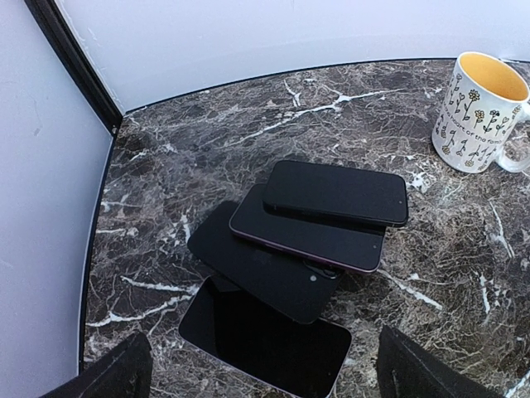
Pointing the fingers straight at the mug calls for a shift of 21 centimeters right and 9 centimeters up.
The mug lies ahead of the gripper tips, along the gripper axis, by 15 centimeters.
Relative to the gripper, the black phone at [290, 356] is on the right.
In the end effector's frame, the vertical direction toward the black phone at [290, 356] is down.
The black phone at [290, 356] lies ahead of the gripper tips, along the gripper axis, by 8 centimeters.
